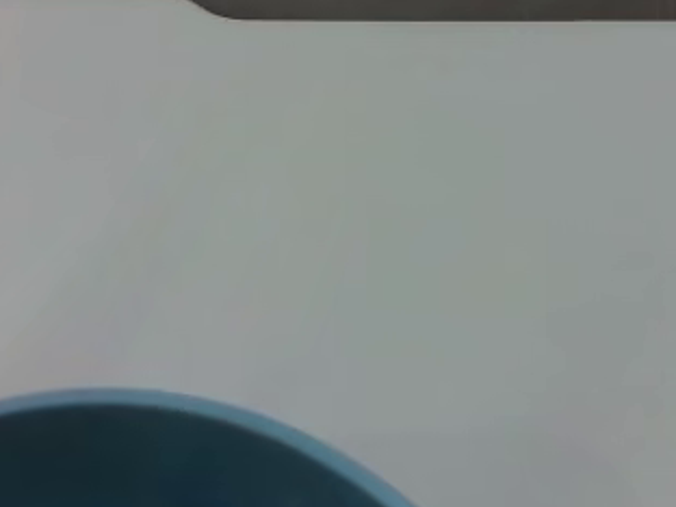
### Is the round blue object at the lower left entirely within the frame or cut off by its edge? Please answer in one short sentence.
The round blue object is cut off by the edge of the frame.

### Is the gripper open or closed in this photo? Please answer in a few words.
Cannot tell; no gripper fingers are clearly visible.

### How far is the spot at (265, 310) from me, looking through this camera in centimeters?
40.8 centimeters

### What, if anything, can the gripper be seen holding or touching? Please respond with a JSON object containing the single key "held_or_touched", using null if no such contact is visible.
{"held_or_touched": null}

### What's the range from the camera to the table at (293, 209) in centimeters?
44.4 centimeters

